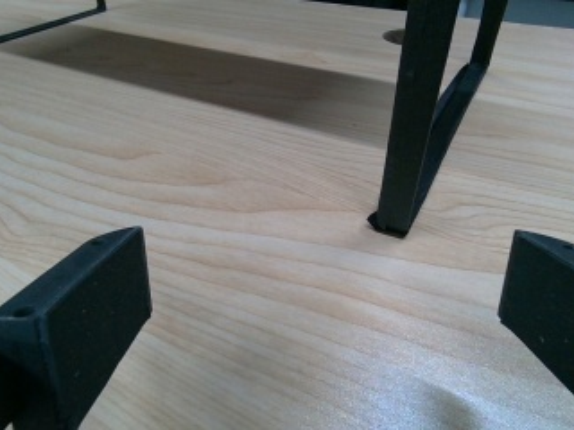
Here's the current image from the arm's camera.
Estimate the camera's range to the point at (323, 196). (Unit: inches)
approximately 4.7 inches

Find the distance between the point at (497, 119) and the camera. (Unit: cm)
approximately 15.4 centimetres

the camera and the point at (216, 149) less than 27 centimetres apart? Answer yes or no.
yes

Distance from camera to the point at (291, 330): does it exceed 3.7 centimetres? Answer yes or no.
yes

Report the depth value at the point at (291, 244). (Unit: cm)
approximately 10.6 centimetres

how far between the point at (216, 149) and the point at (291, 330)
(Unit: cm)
approximately 7.9 centimetres

